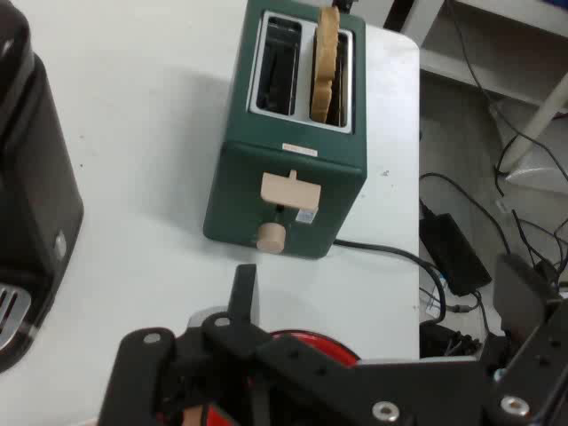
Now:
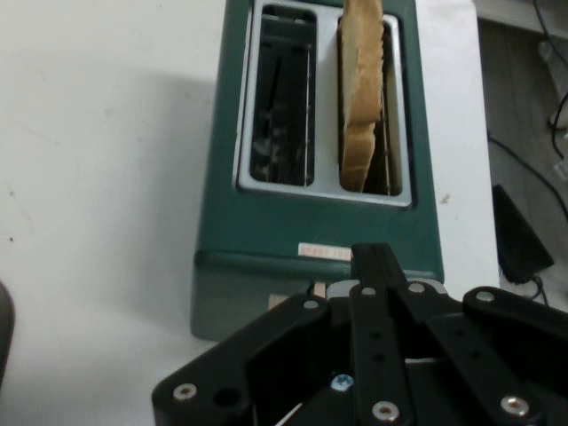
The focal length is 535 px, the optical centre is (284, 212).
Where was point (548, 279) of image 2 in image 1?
[486, 294]
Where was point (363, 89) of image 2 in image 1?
[325, 57]
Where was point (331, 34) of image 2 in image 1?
[310, 37]
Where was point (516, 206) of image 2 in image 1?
[463, 232]
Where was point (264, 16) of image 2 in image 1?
[269, 24]
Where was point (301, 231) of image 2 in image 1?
[284, 137]
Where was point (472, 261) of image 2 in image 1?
[401, 213]
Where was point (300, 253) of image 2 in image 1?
[283, 148]
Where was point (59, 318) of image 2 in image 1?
[113, 216]
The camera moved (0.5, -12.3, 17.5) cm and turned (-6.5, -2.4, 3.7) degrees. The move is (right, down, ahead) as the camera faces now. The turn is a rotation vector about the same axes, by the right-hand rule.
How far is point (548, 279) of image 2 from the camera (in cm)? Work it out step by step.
In image 1: (486, 294)
Lens distortion: small
With the camera's turn undone = (486, 294) rotated by (6.5, 2.4, -3.7) degrees = (513, 220)
Disparity in y = 220 - 279 = -59 px
Pixels from centre = 220 - 212 = 8 px
Depth = (focal length * move down - pixels from centre * move ahead) / disparity = (535 * (-12.3) - 8 * 17.5) / (-59) = (-6580.5 - 140) / (-59) = -6720.5 / (-59) = 113.9 cm
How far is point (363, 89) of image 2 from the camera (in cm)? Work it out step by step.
In image 1: (325, 57)
Lens distortion: small
With the camera's turn undone = (325, 57) rotated by (6.5, 2.4, -3.7) degrees = (337, -15)
Disparity in y = -15 - 89 = -104 px
Pixels from centre = -15 - 212 = -227 px
Depth = (focal length * move down - pixels from centre * move ahead) / disparity = (535 * (-12.3) - (-227) * 17.5) / (-104) = (-6580.5 - (-3972.5)) / (-104) = -2608 / (-104) = 25.1 cm
